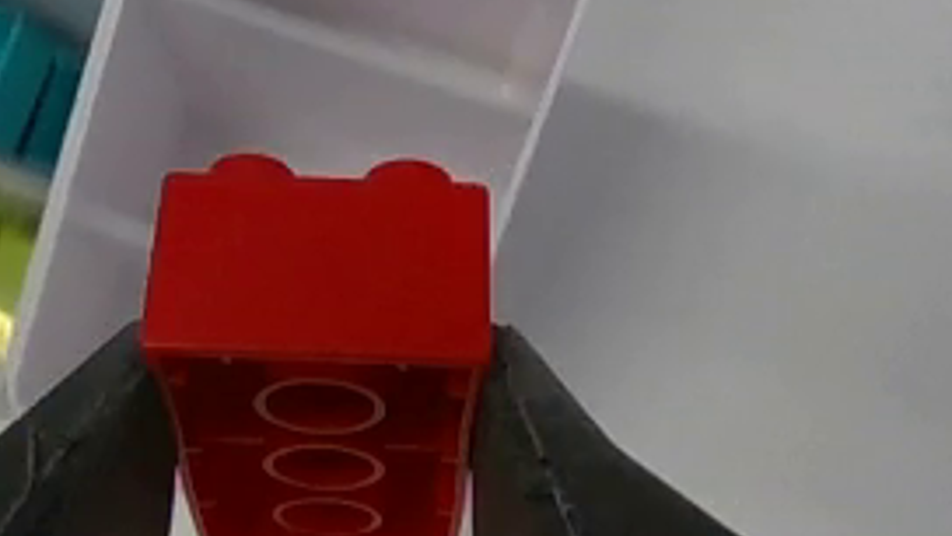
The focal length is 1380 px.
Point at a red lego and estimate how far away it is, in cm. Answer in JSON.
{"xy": [316, 320], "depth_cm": 12.2}
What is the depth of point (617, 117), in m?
0.412
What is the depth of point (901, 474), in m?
0.388
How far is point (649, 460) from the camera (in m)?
0.388
